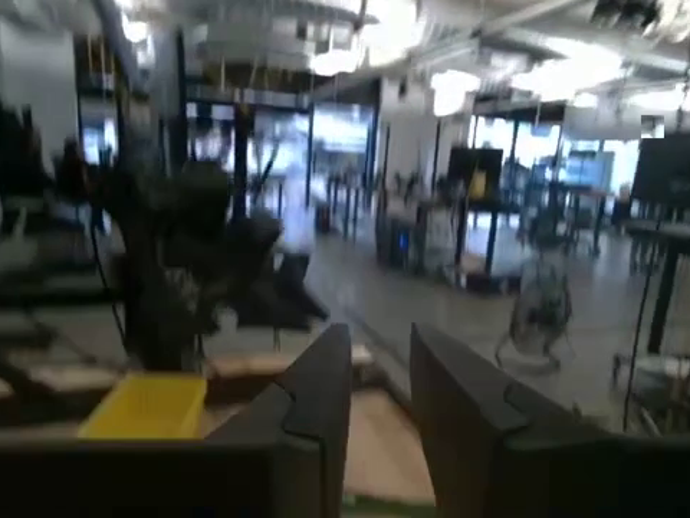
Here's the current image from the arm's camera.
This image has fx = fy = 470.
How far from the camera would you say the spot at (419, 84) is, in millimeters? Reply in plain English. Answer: Along the camera's viewing axis, the spot at (419, 84) is 4916 millimeters out.
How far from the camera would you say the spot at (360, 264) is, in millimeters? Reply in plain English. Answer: Along the camera's viewing axis, the spot at (360, 264) is 5079 millimeters out.
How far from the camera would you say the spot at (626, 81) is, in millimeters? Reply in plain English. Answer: Along the camera's viewing axis, the spot at (626, 81) is 4511 millimeters out.
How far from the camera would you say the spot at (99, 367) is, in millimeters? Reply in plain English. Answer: Along the camera's viewing axis, the spot at (99, 367) is 810 millimeters out.
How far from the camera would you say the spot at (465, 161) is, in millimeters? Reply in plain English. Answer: Along the camera's viewing axis, the spot at (465, 161) is 4612 millimeters out.
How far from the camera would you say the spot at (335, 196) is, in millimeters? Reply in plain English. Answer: Along the camera's viewing axis, the spot at (335, 196) is 5281 millimeters out.
